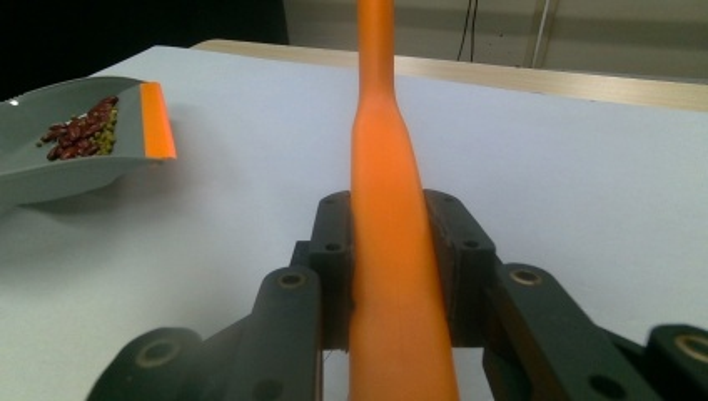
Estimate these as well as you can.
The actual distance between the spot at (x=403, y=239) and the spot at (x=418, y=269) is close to 9 millimetres.
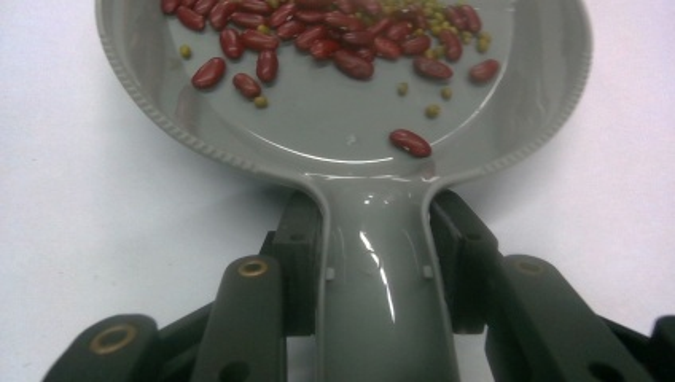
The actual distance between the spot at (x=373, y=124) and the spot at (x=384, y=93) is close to 17 millimetres.
